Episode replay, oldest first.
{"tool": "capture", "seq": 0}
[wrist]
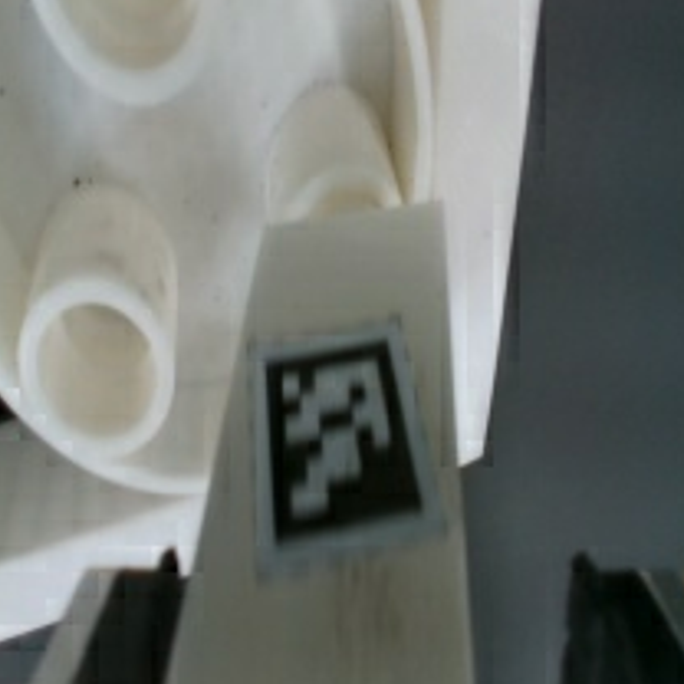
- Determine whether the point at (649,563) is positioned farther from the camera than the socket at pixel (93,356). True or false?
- true
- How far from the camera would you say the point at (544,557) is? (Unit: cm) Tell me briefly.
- It's 25.7cm away.
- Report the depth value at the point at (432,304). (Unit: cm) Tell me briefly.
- Estimated at 8.6cm.
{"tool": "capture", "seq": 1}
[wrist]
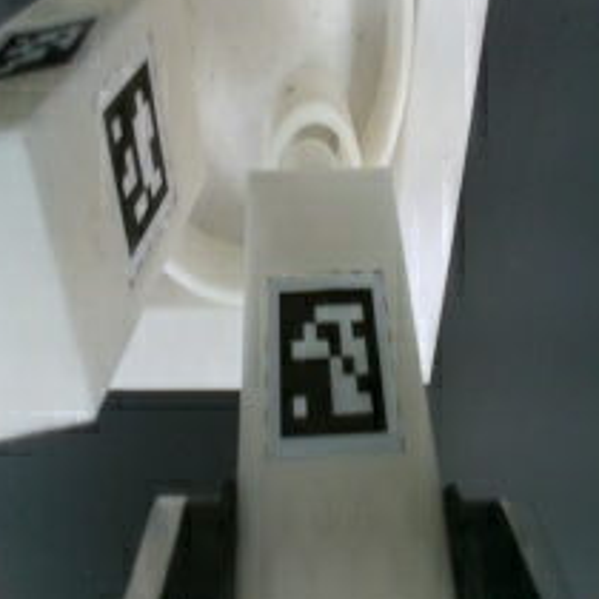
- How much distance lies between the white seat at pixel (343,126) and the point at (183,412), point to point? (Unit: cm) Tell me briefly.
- 11.2cm or so.
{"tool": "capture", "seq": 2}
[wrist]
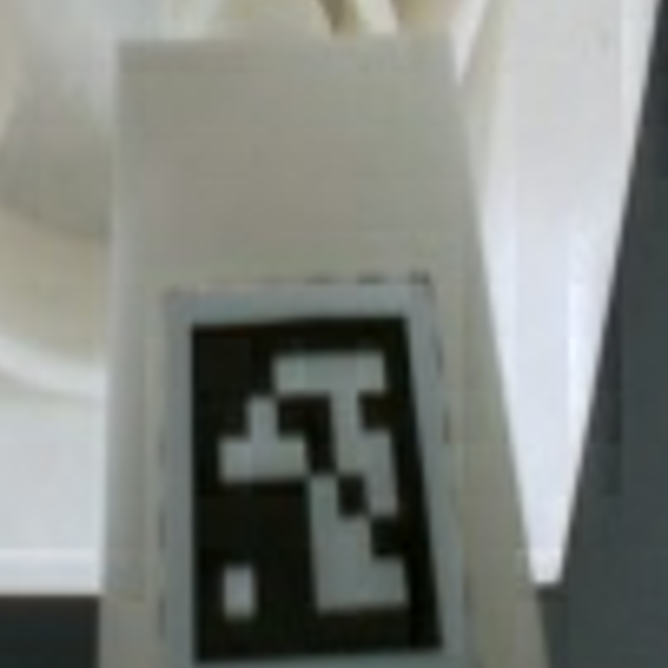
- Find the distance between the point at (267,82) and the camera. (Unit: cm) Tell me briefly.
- It's about 10.1cm away.
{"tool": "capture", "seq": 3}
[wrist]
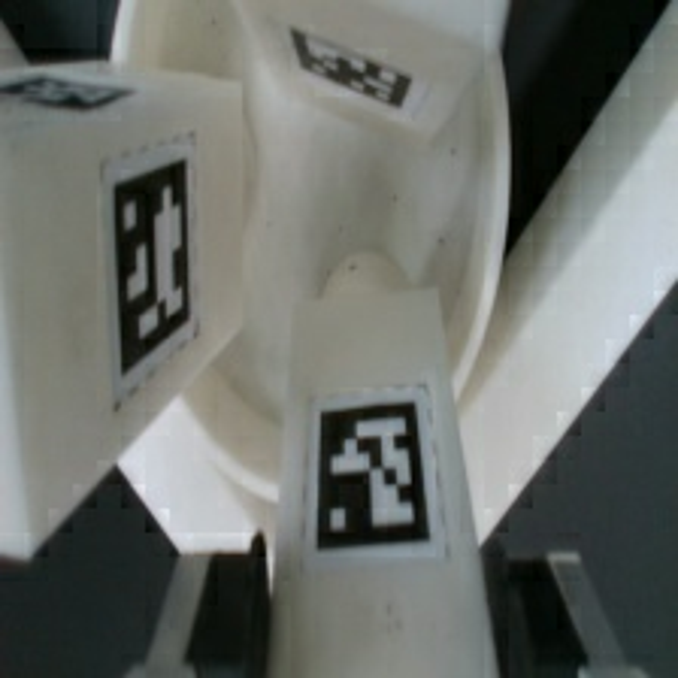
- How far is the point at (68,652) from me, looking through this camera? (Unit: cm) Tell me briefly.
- Maybe 19.2cm.
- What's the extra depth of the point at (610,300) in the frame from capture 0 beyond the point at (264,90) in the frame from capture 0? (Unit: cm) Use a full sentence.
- The point at (610,300) in the frame from capture 0 is 6.9cm farther back.
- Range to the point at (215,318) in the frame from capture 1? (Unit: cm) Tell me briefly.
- 16.2cm from the camera.
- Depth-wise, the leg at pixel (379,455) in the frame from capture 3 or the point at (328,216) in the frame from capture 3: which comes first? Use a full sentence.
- The leg at pixel (379,455) in the frame from capture 3 sits closer.
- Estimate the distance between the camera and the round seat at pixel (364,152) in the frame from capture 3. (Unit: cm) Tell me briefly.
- Looks like 13.9cm.
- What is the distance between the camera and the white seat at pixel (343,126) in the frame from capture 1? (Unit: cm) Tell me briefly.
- Close to 14.7cm.
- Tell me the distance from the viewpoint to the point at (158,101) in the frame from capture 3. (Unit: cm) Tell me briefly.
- Around 9.3cm.
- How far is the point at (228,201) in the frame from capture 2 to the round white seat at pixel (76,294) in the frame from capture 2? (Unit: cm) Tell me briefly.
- I'd say 7.0cm.
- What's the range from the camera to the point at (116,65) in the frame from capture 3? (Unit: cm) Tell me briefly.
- 11.7cm, roughly.
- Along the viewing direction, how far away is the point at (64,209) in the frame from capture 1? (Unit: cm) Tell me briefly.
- That's 8.4cm.
